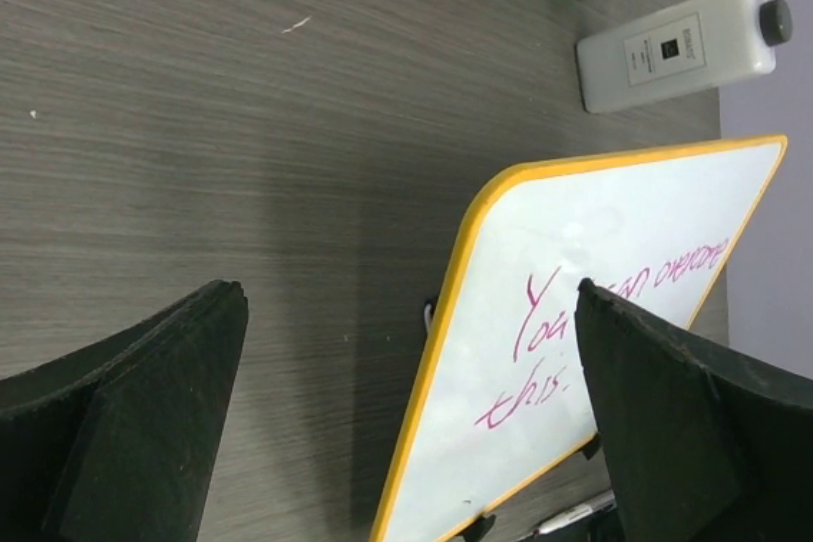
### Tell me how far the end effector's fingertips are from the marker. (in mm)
434 millimetres.

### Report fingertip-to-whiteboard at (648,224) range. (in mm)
220 millimetres.

